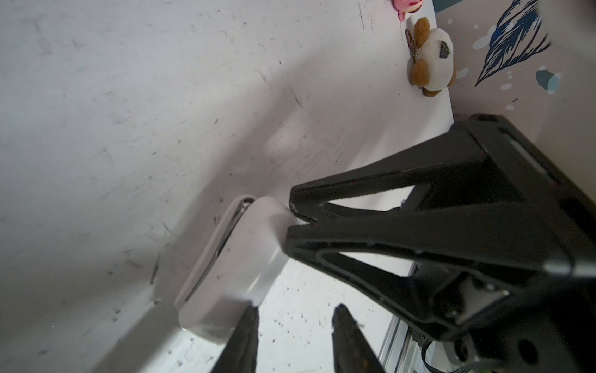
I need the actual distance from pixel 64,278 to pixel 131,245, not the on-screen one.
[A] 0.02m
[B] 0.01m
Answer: A
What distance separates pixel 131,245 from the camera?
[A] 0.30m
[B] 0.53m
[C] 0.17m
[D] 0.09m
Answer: D
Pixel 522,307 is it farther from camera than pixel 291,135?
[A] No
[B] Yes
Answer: A
